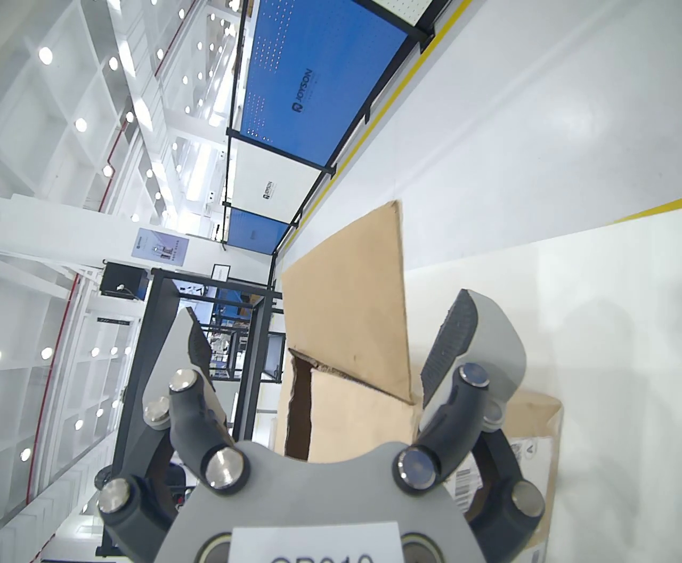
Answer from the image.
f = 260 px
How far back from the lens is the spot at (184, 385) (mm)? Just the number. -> 75
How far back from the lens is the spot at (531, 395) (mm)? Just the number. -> 199
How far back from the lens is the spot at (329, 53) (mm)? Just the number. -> 1784
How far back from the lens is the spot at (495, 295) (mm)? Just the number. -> 270
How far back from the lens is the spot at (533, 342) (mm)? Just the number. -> 225
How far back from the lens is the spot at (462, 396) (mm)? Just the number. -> 68
